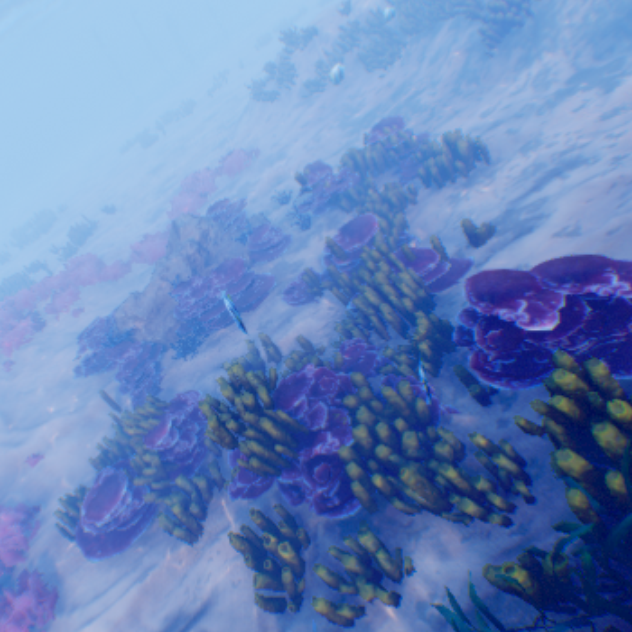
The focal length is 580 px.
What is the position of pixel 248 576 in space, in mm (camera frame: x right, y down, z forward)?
(-899, 3356, 7291)

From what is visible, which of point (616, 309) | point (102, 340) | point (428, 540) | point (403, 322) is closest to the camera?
point (616, 309)

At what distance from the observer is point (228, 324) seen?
1296 centimetres

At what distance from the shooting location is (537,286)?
592cm

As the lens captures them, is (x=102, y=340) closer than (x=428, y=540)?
No

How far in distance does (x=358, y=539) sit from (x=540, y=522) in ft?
6.80

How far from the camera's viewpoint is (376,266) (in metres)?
9.55

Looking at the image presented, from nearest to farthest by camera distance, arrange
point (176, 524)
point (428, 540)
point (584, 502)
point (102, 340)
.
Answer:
point (584, 502)
point (428, 540)
point (176, 524)
point (102, 340)

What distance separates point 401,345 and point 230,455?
3.00 metres

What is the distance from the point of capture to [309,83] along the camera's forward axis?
72.7ft

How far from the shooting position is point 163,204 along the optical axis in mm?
24137

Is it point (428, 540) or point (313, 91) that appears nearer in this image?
point (428, 540)

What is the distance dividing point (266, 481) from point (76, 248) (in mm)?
22054

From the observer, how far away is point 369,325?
9664 millimetres

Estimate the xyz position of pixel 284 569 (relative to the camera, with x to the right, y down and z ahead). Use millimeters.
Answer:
(-396, 2924, 6604)

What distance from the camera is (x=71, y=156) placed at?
62.5m

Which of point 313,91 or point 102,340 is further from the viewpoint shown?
point 313,91

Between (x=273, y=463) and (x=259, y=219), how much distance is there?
1018cm

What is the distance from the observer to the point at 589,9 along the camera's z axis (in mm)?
14437

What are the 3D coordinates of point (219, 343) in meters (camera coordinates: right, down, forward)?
(-2.18, 0.63, 12.53)

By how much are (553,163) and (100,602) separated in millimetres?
10761

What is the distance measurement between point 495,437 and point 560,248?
309cm

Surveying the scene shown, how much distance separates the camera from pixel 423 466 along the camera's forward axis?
652 centimetres
